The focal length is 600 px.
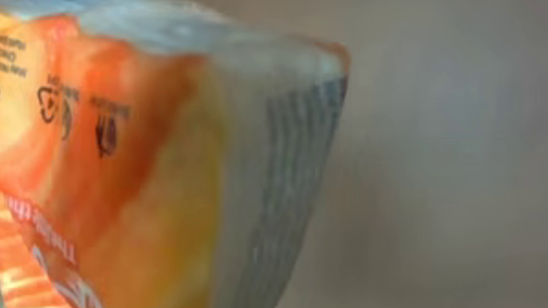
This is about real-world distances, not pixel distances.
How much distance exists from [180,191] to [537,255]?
28.9cm

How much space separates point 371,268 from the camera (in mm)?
325

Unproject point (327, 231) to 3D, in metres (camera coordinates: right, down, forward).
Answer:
(0.027, 0.042, 0.329)

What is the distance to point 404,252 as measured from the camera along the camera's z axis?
1.059 ft

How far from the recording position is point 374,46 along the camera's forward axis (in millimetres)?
328

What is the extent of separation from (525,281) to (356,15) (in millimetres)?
161

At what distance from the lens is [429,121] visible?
1.059ft

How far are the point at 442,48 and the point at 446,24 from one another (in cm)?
1.2

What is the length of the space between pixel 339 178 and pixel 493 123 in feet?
0.27

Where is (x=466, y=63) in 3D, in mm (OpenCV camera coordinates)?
(97, -46, 321)

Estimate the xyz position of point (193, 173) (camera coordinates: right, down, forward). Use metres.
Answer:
(-0.009, 0.002, 0.064)

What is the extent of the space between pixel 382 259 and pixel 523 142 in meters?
0.09

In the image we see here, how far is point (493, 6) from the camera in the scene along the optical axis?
320 millimetres

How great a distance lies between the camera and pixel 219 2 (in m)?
0.34

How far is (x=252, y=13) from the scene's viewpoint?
0.34 meters

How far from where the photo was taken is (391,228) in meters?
0.32

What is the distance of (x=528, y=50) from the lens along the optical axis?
1.039 ft

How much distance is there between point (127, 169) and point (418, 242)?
0.28 m
